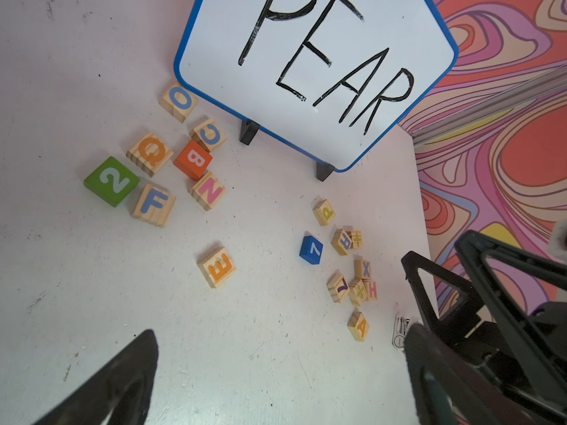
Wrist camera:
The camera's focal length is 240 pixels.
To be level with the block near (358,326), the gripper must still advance 0.195 metres.
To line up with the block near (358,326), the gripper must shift right.
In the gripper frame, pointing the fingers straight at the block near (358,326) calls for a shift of 0.136 metres right and 0.237 metres down.
